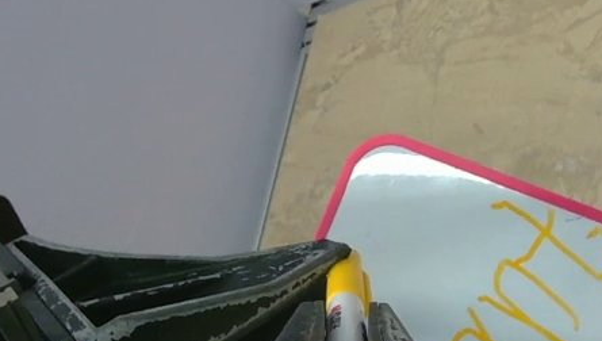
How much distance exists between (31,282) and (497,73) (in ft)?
1.386

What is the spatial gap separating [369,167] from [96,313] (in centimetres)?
18.1

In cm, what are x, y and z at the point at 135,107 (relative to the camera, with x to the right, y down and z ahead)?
(-18.2, -6.8, 68.1)

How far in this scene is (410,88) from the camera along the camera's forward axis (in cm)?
58.1

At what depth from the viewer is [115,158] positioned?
664 millimetres

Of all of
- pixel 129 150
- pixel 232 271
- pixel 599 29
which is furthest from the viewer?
pixel 129 150

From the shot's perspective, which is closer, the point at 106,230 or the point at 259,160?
the point at 106,230

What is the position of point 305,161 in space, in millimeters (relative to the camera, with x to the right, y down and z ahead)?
(6, -9, 679)

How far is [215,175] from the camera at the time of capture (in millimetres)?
738

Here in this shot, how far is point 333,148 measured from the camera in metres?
0.646

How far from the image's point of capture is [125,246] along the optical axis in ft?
2.171

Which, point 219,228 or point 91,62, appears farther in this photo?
point 219,228

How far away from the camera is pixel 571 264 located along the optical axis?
0.889 feet

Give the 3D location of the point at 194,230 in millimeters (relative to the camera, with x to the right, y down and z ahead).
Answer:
(-126, 73, 713)

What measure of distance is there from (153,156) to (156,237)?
0.092 m

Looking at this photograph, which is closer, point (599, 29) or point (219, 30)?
point (599, 29)

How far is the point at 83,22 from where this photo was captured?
655 millimetres

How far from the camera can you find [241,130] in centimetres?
76.4

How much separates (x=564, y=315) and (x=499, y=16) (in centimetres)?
33.1

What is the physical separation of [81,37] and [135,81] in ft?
0.228

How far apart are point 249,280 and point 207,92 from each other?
0.584 metres

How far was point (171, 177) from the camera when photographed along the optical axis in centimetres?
70.0

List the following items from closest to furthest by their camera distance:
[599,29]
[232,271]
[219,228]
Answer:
[232,271], [599,29], [219,228]
